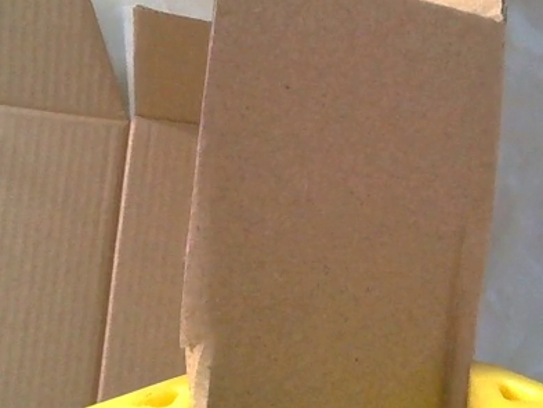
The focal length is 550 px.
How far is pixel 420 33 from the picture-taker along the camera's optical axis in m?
0.081

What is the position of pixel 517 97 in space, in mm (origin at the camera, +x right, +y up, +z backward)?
(117, 51, -248)

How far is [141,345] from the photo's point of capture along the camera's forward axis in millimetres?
218

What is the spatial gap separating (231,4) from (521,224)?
21.6cm

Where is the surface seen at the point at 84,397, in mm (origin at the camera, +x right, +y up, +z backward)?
(-71, -74, -218)

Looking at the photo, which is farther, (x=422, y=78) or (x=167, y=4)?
(x=167, y=4)

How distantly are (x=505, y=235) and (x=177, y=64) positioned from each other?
6.46 inches

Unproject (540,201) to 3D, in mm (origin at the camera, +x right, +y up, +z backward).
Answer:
(129, 1, -249)

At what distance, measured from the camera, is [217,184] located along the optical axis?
7.3 cm

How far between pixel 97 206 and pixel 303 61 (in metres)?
0.161

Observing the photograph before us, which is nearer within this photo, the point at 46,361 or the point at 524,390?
the point at 524,390

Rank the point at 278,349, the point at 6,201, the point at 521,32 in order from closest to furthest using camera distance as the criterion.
the point at 278,349 → the point at 6,201 → the point at 521,32

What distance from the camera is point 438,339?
8.1 cm

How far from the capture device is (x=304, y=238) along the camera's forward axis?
0.076 meters

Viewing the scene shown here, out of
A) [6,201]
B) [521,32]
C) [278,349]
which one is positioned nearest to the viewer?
[278,349]

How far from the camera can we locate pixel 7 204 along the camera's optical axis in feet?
0.710

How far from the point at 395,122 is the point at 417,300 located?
0.088 feet

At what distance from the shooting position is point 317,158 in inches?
3.01

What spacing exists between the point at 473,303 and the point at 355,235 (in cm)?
2.3

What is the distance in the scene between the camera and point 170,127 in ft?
0.730

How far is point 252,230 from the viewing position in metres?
0.074

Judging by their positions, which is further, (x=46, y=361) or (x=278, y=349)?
(x=46, y=361)
